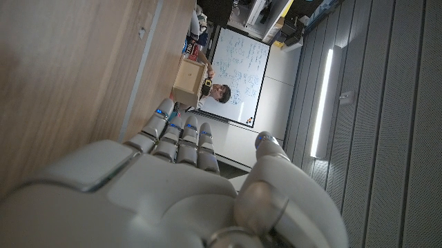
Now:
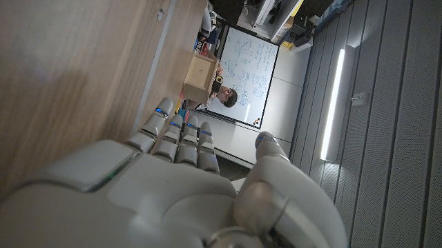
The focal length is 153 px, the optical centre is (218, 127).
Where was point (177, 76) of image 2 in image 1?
[165, 81]
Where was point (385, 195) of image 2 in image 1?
[369, 190]
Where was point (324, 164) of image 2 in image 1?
[314, 161]
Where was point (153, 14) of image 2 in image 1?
[135, 33]
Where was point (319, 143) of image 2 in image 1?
[309, 141]
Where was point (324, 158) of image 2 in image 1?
[314, 155]
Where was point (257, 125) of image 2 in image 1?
[250, 124]
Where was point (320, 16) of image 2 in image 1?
[309, 16]
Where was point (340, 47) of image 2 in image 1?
[328, 47]
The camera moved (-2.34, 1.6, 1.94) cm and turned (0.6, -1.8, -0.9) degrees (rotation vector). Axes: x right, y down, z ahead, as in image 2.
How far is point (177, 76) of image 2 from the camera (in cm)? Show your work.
Match in image 1: (165, 81)
Lens distortion: small
Without the rotation = (165, 81) rotated by (-0.6, 1.8, 0.9) degrees = (171, 82)
Parallax in x = 171 - 177 = -6 px, too small to triangulate
Estimated depth ≈ 40.8 cm
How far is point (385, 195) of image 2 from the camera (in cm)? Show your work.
Match in image 1: (369, 190)
Lens distortion: small, but non-square pixels can throw off triangulation
Estimated depth ≈ 114.9 cm
